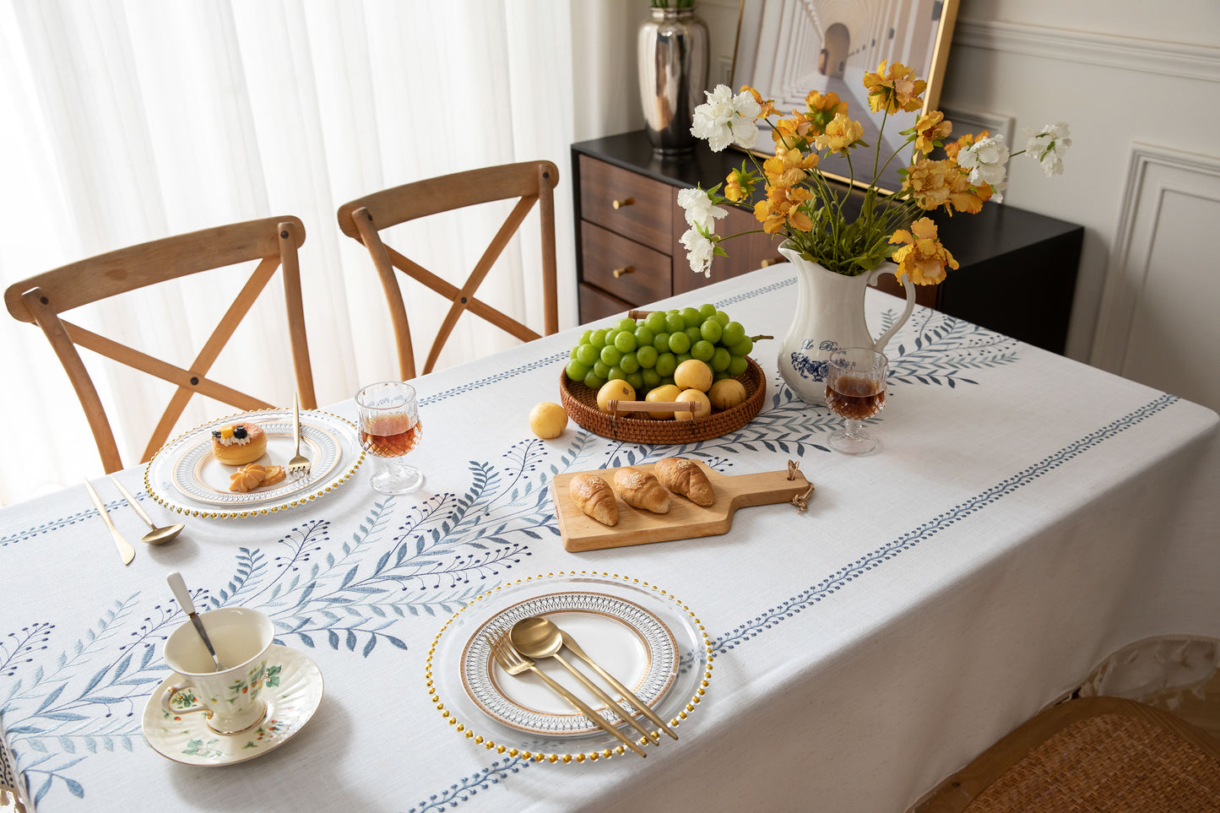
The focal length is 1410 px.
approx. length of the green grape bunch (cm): 25
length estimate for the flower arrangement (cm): 43
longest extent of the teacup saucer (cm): 16
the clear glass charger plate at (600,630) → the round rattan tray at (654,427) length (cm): 35
